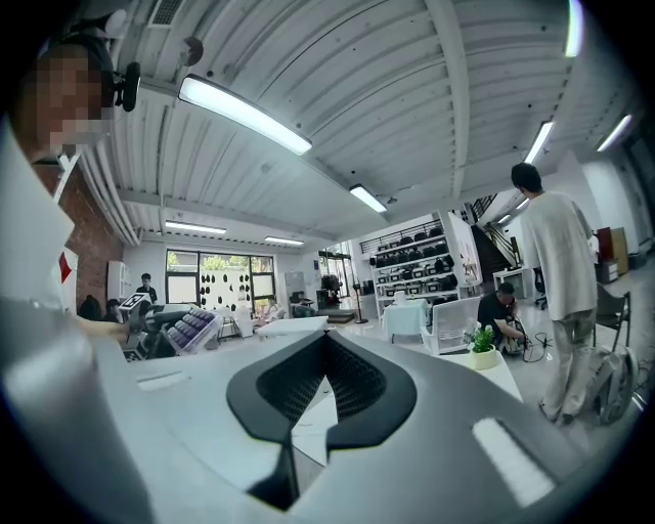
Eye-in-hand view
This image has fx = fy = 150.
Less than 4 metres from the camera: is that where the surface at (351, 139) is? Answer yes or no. Yes
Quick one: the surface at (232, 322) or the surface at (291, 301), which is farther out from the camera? The surface at (291, 301)
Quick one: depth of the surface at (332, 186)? 2.6 metres
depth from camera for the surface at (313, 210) 3.4 metres
